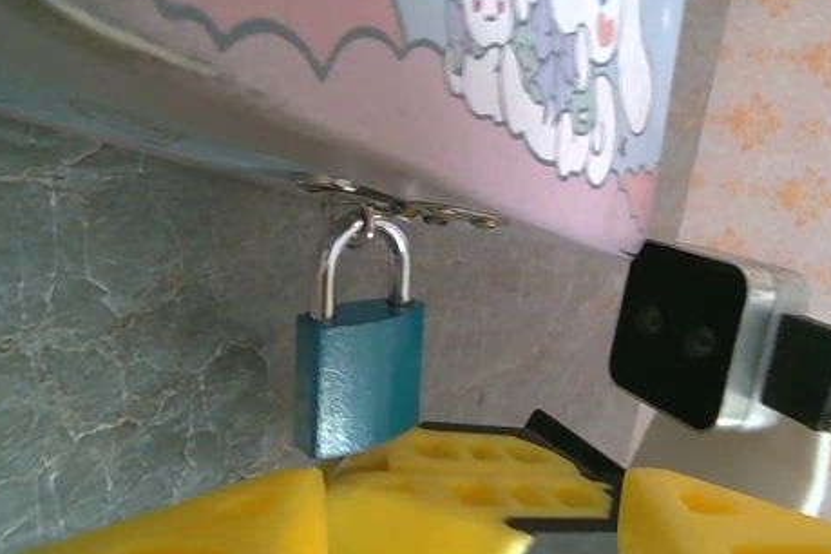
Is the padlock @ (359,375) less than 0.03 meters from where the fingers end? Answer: No.
